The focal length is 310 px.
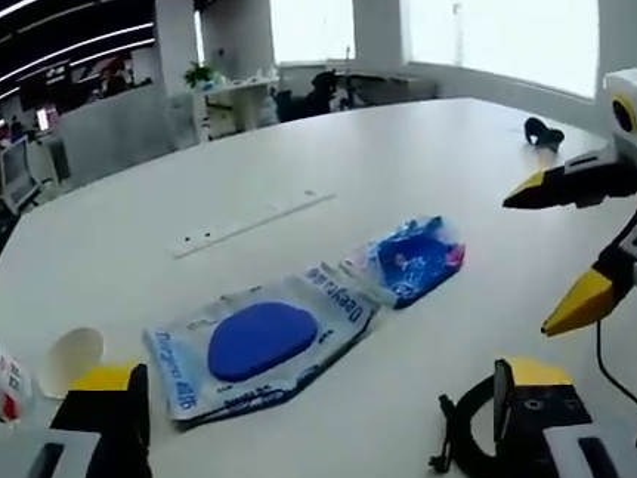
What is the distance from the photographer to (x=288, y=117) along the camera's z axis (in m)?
2.51

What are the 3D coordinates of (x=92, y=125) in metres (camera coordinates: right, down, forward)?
(-0.836, -0.420, 0.879)

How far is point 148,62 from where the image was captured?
4.64 meters

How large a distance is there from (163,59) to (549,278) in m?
5.83

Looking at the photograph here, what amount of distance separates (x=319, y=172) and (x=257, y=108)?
123.24 inches

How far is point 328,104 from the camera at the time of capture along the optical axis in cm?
247.4

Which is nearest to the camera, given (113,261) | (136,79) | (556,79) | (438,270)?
(438,270)

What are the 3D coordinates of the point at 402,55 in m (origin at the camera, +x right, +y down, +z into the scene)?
(0.764, -1.635, 2.388)

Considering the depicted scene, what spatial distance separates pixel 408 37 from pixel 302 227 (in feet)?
8.84

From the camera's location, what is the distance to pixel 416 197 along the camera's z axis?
20.90 inches

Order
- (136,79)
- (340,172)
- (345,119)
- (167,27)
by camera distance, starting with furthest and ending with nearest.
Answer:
(136,79), (167,27), (345,119), (340,172)

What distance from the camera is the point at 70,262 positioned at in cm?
41.9

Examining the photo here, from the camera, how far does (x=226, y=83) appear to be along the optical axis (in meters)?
3.01

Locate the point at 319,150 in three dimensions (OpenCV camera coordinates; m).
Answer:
(0.005, -0.224, 0.771)

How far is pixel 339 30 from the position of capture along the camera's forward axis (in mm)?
2909

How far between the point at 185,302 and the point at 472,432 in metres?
0.33

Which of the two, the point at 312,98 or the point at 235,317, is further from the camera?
the point at 312,98

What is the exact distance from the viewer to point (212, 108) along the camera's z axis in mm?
4814

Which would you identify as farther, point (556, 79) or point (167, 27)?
point (167, 27)

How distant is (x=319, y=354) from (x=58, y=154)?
1.84m

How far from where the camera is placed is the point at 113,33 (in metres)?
3.81

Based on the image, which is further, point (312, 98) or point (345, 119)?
point (312, 98)

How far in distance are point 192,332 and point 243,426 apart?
0.371ft
